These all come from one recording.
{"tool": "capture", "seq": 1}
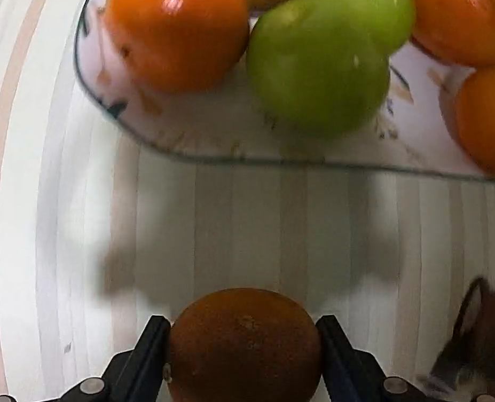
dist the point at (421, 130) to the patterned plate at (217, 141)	113 mm.
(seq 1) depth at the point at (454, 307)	156 mm.
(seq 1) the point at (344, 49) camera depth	101 mm.
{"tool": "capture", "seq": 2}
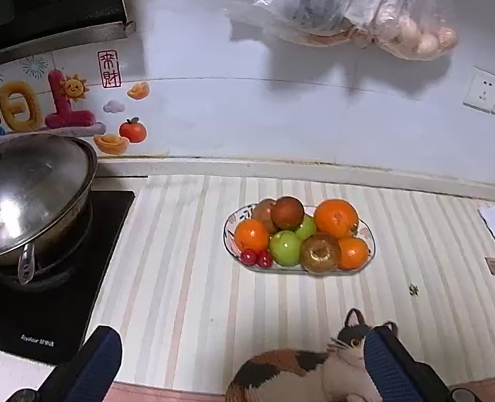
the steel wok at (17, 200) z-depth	408 mm.
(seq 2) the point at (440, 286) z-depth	539 mm.
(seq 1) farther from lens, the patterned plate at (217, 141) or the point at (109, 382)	The patterned plate at (217, 141).
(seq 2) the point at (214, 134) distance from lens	691 mm.
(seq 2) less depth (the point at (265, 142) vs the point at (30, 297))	The point at (30, 297).
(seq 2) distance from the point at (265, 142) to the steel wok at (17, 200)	498 mm.
